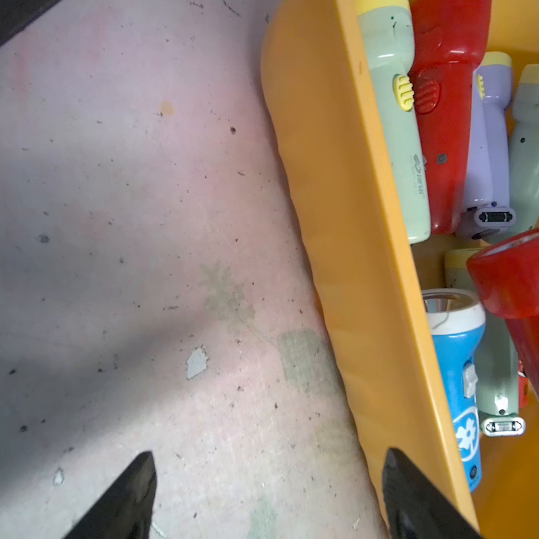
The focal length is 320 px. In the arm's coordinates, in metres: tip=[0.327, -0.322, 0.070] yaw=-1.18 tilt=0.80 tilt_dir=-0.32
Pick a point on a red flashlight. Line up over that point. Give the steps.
Red flashlight: at (450, 15)
Where the gripper would land: (196, 406)
Gap right in the picture ≈ 0.118 m
Gap up in the picture ≈ 0.190 m
Picture right, in the arm's axes = (cos(yaw), sin(yaw)) = (cos(-1.18), sin(-1.18)) = (0.381, -0.925)
Picture up, in the arm's axes = (-sin(yaw), cos(yaw)) = (0.925, 0.381)
Move = gap right * picture right + gap up * picture up = 0.118 * (0.381, -0.925) + 0.190 * (0.925, 0.381) = (0.221, -0.037) m
Goal = tip + move = (0.327, -0.322) + (0.221, -0.037) = (0.548, -0.359) m
Length of the move = sqrt(0.221^2 + (-0.037)^2) = 0.224 m
Lined up already (within 0.02 m)? 0.224 >= 0.02, so no
